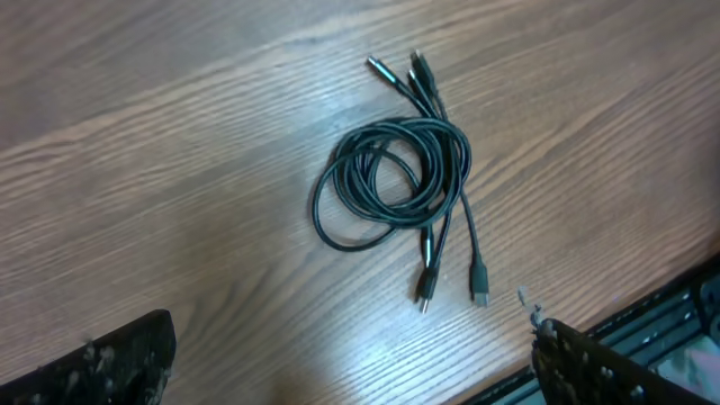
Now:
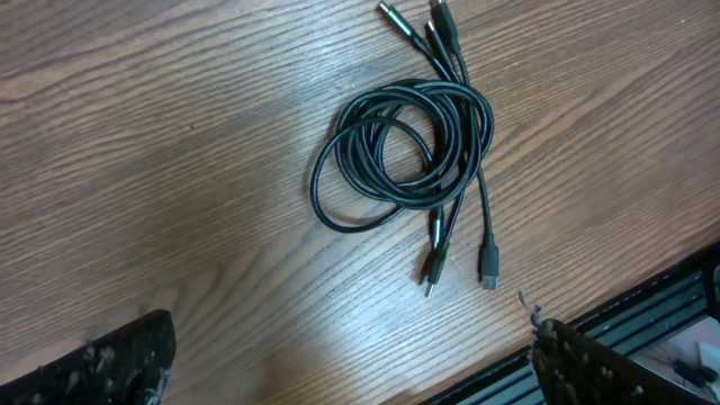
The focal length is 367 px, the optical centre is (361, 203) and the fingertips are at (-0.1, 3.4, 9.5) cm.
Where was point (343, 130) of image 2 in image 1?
[338, 159]
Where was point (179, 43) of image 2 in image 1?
[206, 93]
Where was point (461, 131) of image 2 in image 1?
[443, 159]
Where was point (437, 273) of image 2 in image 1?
[429, 291]
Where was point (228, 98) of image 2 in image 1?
[244, 136]
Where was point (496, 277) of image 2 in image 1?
[487, 294]
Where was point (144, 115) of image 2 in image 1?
[175, 151]
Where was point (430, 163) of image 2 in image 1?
[418, 189]
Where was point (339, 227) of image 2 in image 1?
[339, 247]
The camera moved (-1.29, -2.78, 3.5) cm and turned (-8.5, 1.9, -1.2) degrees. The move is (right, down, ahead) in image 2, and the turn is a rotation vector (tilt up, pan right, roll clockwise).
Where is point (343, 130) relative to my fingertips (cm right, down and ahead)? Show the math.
Same point in image 1: (338, 159)
Lens distortion: small
Without the rotation = (338, 159) rotated by (8.5, -1.9, 1.2) degrees = (326, 102)
Disparity in y = 102 - 130 = -28 px
Pixels from centre = 102 - 203 = -101 px
Depth = (focal length * move down - pixels from centre * move ahead) / disparity = (367 * (-2.78) - (-101) * 3.5) / (-28) = (-1020.26 - (-353.5)) / (-28) = -666.76 / (-28) = 23.8 cm
Right of the camera = (x - centre x) * depth / focal length = (343 - 361) * 23.8 / 367 = -1.2 cm
Down from the camera = (y - centre y) * depth / focal length = (130 - 203) * 23.8 / 367 = -4.7 cm
From the fingertips = (right, down, depth) - fingertips = (-1.2, -4.7, 23.8) - (-0.1, 3.4, 9.5) = (-1.1, -8.1, 14.3) cm
Between the fingers? no
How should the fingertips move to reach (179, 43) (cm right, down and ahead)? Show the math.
Same point in image 1: (206, 93)
Lens distortion: small, but the parallax is too slight for a reliable depth
Estimated depth ≈ 23.1 cm
Right of the camera ≈ -11.6 cm
Down from the camera ≈ -10.2 cm
From the fingertips = (right, down, depth) - fingertips = (-11.6, -10.2, 23.1) - (-0.1, 3.4, 9.5) = (-11.5, -13.6, 13.6) cm
Between the fingers? no
